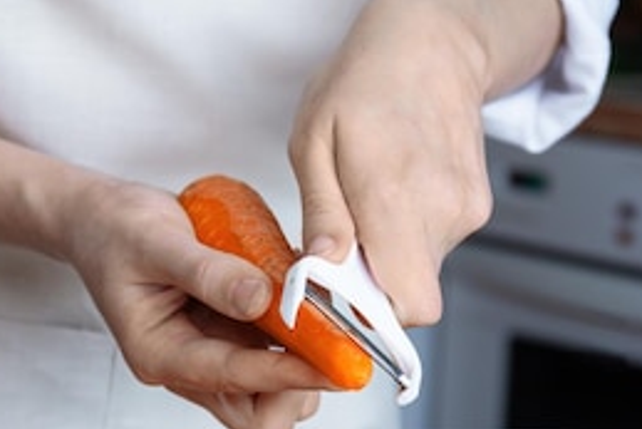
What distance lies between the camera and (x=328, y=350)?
2.74 feet

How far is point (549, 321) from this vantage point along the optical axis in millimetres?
2478

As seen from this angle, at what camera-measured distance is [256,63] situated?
1167 mm

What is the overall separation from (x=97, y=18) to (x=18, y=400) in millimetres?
218

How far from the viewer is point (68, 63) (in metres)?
1.12

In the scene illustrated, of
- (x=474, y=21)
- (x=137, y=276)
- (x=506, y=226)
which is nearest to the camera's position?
(x=137, y=276)

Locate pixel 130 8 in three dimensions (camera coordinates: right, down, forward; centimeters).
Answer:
(-11, -12, 112)

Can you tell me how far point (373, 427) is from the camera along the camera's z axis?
3.96 feet

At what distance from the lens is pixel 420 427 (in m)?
2.65

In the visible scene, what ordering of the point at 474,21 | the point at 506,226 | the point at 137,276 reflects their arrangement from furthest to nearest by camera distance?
the point at 506,226
the point at 474,21
the point at 137,276

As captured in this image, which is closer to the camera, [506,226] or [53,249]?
[53,249]

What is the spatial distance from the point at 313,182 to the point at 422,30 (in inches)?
5.2

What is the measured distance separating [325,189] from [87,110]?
0.26m

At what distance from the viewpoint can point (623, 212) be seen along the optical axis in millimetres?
2377

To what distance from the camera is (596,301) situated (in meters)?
2.40

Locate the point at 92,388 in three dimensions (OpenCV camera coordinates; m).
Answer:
(-0.13, 0.10, 1.12)

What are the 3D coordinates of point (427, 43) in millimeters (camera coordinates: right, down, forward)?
(53, -85, 998)

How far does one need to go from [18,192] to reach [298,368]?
0.64ft

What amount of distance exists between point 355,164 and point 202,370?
123 mm

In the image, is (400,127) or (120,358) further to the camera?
(120,358)

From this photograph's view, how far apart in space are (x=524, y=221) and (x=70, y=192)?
1611 millimetres

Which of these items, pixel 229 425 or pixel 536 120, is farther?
pixel 536 120

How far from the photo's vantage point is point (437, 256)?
3.05 ft
